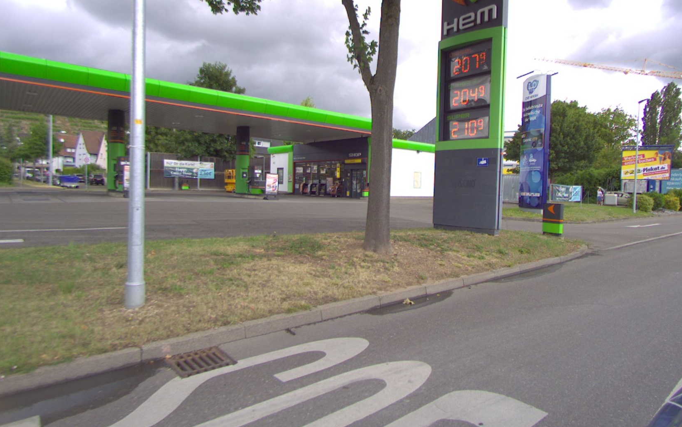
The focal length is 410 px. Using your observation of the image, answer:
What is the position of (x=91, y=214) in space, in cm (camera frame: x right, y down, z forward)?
(-701, 2, 1173)

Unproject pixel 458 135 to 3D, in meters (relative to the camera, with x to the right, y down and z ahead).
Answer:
(3.42, -2.18, 11.81)

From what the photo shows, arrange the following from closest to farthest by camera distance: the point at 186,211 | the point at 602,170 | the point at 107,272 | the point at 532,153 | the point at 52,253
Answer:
the point at 107,272
the point at 52,253
the point at 186,211
the point at 532,153
the point at 602,170

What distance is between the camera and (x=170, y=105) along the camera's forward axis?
20.7 meters

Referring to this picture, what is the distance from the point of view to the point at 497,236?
397 inches

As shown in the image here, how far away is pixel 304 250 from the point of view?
25.3ft

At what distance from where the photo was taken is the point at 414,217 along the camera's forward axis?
17189mm

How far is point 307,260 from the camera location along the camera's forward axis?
7.05 m

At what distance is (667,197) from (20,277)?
4763 centimetres

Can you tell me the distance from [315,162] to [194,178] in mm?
13882

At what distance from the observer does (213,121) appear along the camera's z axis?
2578 cm

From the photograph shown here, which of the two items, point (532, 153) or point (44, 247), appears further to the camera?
point (532, 153)

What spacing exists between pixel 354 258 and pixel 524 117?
2031 centimetres

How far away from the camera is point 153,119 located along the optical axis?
25.6 m

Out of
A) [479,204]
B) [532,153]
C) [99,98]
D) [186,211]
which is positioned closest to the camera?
[479,204]

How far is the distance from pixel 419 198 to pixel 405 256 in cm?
2415

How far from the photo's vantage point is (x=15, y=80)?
16.1 m

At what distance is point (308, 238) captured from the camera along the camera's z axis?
8720mm

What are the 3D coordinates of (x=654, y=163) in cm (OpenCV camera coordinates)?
(2786, -427, 3574)

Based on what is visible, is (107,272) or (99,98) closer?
(107,272)

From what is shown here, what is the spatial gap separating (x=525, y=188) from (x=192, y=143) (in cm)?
3189

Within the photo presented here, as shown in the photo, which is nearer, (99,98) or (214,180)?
(99,98)

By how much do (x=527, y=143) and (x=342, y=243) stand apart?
18.8 meters
